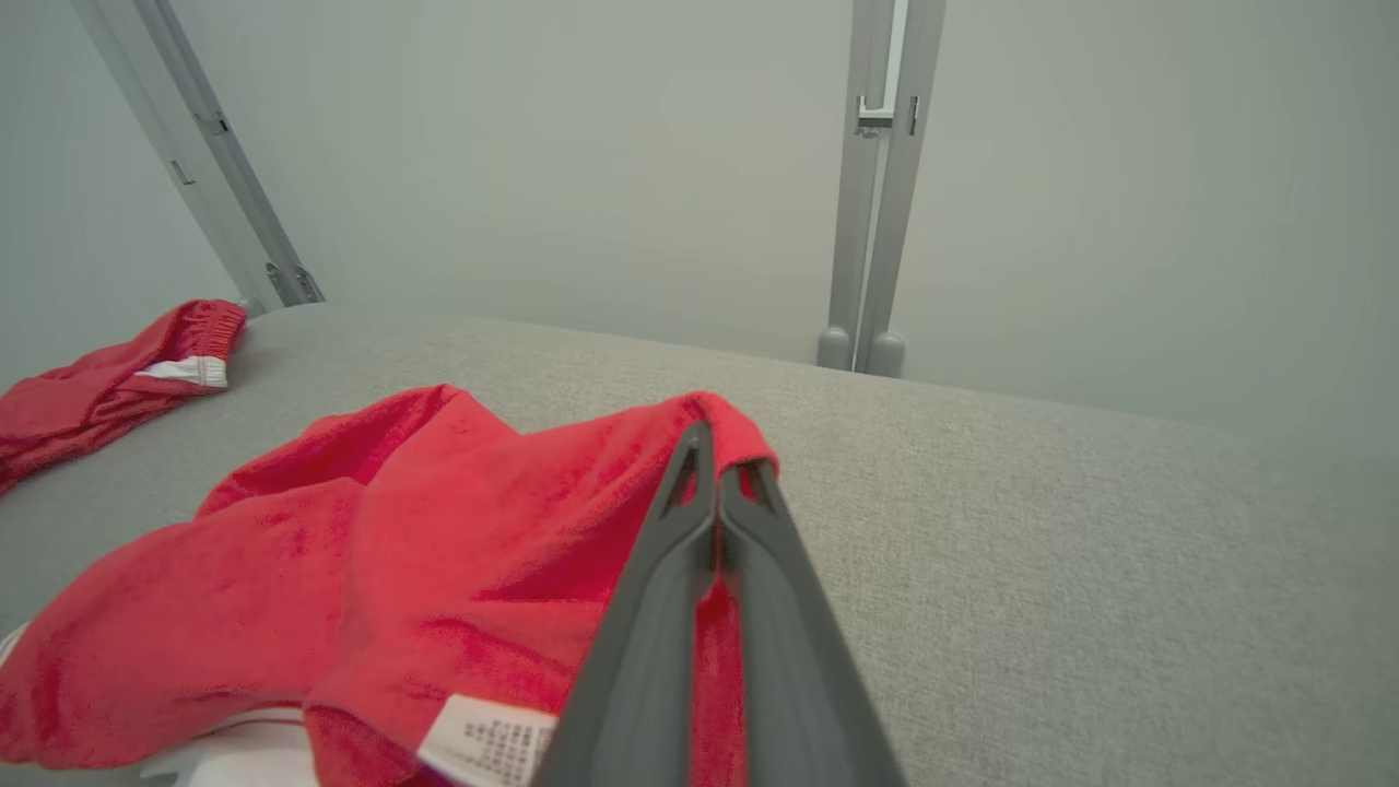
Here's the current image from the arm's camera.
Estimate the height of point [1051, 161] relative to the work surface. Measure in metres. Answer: 0.097
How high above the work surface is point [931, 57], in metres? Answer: 0.183
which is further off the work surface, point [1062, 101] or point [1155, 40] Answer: point [1155, 40]
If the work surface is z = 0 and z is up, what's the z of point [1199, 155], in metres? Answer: 0.110
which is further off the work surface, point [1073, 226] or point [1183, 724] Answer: point [1073, 226]
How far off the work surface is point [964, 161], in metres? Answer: 0.093
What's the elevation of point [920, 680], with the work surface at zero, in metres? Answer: 0.000
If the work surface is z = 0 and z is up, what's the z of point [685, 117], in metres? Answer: 0.129
